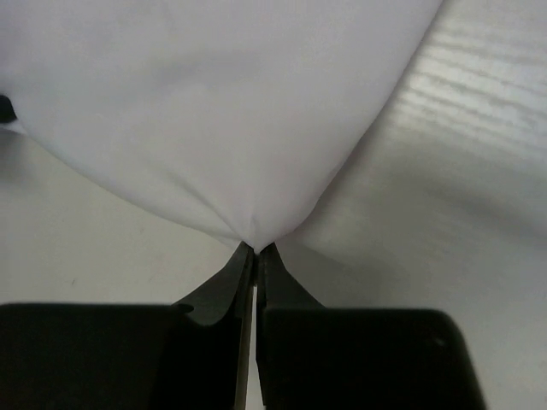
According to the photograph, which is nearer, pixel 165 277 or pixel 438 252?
pixel 438 252

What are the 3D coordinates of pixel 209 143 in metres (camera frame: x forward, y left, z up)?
(0.162, 0.031, 0.032)

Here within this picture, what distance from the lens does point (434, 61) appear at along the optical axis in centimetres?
12.5

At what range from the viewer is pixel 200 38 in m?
0.151

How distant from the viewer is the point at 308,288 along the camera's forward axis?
6.36 inches

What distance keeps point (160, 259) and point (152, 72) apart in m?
0.102

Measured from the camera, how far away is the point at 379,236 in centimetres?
14.4

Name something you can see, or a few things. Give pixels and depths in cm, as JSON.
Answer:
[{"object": "white t-shirt", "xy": [214, 112], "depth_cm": 15.9}]

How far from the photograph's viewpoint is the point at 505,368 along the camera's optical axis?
5.29 inches

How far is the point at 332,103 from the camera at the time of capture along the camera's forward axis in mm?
138

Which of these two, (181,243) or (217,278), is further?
(181,243)

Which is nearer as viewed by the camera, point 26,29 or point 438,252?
point 438,252

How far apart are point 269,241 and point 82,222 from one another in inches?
5.67

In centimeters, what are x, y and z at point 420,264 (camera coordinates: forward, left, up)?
(14.0, -6.2, -2.3)

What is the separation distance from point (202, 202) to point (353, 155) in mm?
75

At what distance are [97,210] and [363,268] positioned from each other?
6.42 inches

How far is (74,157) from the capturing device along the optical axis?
19.5cm

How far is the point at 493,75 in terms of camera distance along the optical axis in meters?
0.119
